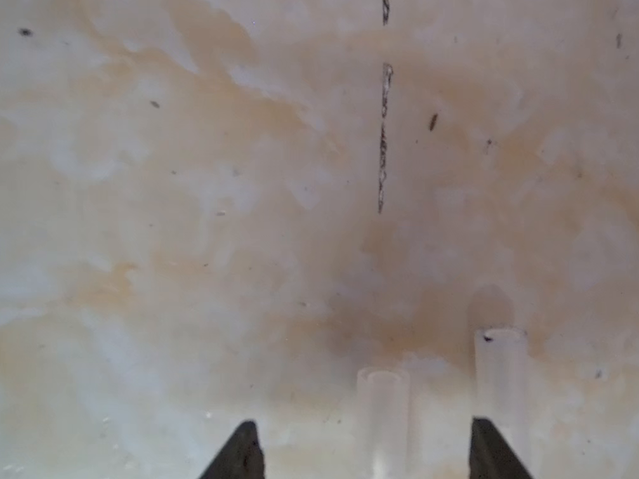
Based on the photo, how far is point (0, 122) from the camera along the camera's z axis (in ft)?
0.41

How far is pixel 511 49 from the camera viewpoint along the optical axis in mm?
129

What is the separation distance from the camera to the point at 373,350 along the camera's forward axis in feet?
0.43

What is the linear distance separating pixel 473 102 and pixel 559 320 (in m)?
0.07

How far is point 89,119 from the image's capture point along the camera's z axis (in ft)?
0.41

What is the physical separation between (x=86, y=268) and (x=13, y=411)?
4.1 cm

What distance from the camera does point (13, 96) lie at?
0.409 feet

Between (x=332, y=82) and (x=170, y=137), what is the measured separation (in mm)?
50

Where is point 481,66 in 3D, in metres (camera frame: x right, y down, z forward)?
(0.052, -0.052, 0.128)

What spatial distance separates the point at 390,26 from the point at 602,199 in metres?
0.09

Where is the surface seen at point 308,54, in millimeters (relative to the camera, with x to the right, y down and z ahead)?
(-3, -52, 126)

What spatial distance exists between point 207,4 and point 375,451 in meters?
0.13

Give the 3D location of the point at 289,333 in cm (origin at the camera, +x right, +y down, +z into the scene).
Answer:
(-0.8, 2.6, 13.1)

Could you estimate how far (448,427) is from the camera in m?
0.13

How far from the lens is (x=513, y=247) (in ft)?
0.43

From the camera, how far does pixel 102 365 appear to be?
13.0 cm

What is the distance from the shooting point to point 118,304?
129 mm

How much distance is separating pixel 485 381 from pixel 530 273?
3.5cm
